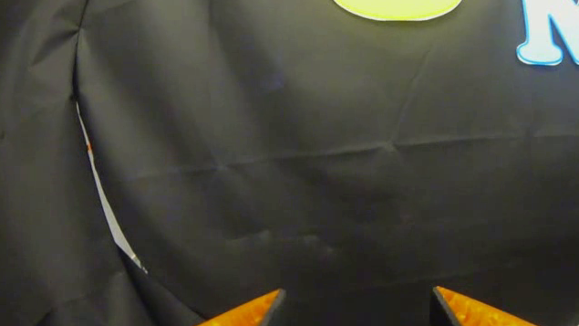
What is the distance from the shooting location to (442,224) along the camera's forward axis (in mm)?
562

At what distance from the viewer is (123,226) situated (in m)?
0.56

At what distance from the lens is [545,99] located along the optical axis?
437 millimetres

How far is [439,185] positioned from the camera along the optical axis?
0.54m

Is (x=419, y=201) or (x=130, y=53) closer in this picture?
(x=130, y=53)

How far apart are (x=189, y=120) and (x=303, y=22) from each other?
0.934ft

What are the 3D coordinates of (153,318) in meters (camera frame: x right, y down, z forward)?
(-0.340, 0.388, 0.546)

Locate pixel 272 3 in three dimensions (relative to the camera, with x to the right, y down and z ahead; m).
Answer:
(-0.051, -0.332, 0.478)

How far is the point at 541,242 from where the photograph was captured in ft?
1.70

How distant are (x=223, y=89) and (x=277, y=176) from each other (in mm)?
209

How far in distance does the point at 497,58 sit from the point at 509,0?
6.54 inches

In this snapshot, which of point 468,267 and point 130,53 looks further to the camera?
point 468,267

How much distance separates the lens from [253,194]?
56.6 centimetres

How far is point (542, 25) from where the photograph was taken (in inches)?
15.41

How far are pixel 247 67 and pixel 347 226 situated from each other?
1.317 ft

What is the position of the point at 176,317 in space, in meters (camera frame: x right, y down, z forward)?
(-0.309, 0.420, 0.611)

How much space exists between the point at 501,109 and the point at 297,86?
1.319 ft

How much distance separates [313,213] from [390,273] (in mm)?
252

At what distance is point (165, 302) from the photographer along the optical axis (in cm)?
60.4

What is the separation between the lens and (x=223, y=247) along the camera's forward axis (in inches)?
23.28

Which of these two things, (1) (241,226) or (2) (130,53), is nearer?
(2) (130,53)
